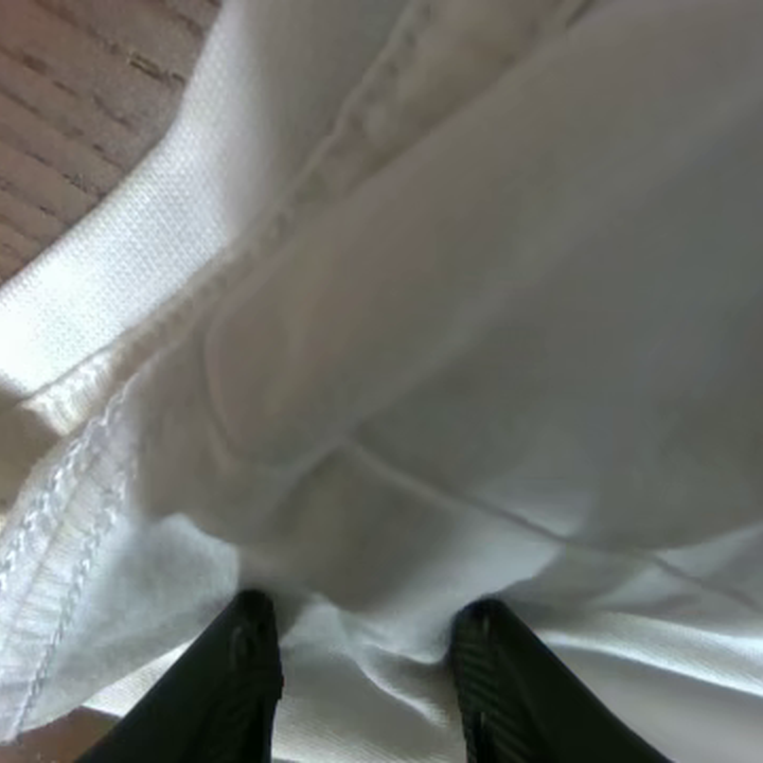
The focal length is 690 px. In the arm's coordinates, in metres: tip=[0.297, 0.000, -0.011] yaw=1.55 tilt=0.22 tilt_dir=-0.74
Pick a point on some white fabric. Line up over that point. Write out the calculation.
White fabric: at (535, 316)
Going straight down, the gripper lands at: (362, 626)
Offset right in the image ≈ 0.016 m
Offset up in the image ≈ 0.050 m
Image right, in the arm's axes = (cos(yaw), sin(yaw)) = (cos(1.55), sin(1.55)) = (0.021, 1.000)
Image up, in the arm's axes = (-sin(yaw), cos(yaw)) = (-1.000, 0.021)
Move = offset right * image right + offset up * image up = 0.016 * (0.021, 1.000) + 0.050 * (-1.000, 0.021) = (-0.050, 0.017) m
Goal = tip + move = (0.297, 0.000) + (-0.050, 0.017) = (0.247, 0.017) m
Length of the move = sqrt((-0.050)^2 + 0.017^2) = 0.053 m
Lined up to begin with (within 0.02 m)? 0.053 >= 0.02, so no
